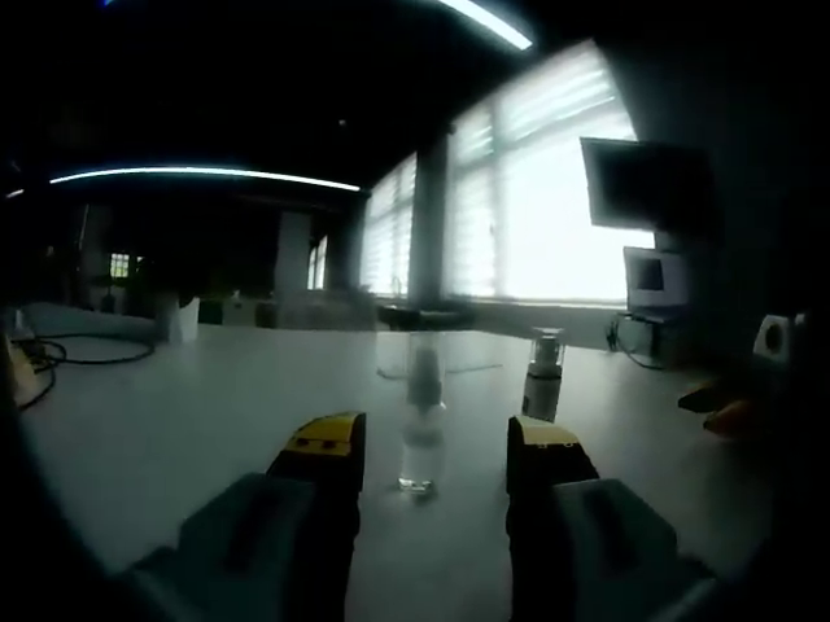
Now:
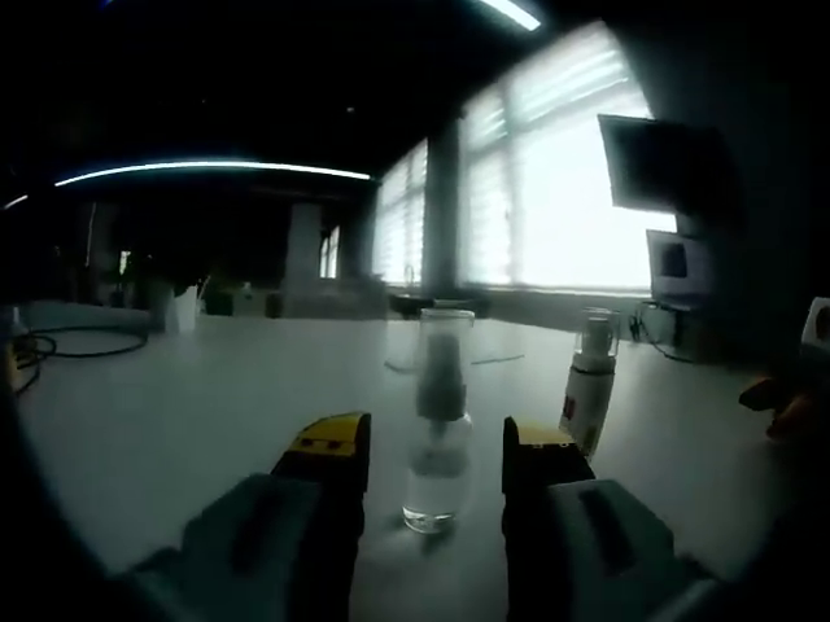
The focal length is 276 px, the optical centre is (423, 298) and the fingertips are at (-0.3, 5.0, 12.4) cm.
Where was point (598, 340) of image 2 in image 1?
[547, 352]
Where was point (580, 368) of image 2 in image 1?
[534, 375]
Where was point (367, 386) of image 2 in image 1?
[358, 392]
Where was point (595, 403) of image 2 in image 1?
[546, 403]
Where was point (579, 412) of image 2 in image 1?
[532, 411]
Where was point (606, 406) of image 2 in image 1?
[554, 406]
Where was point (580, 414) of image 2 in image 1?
[533, 412]
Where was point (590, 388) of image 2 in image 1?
[541, 390]
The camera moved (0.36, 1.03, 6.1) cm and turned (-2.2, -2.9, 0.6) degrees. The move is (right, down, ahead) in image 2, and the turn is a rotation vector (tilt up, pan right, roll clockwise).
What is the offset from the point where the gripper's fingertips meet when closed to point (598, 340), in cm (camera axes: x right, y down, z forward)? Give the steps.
In image 1: (547, 352)
Lens distortion: too large to triangulate
Depth by eye ~ 15.2 cm
Right of the camera ~ 11.4 cm
Down from the camera ~ 2.7 cm
From the fingertips = (right, down, depth) - fingertips = (11.4, 2.7, 15.2) - (-0.3, 5.0, 12.4) = (11.7, -2.3, 2.8) cm
Between the fingers? no
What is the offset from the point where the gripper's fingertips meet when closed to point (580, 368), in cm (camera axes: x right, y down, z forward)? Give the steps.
In image 1: (534, 375)
Lens distortion: too large to triangulate
Depth by eye ~ 15.8 cm
Right of the camera ~ 10.5 cm
Down from the camera ~ 4.7 cm
From the fingertips = (right, down, depth) - fingertips = (10.5, 4.7, 15.8) - (-0.3, 5.0, 12.4) = (10.8, -0.3, 3.4) cm
Between the fingers? no
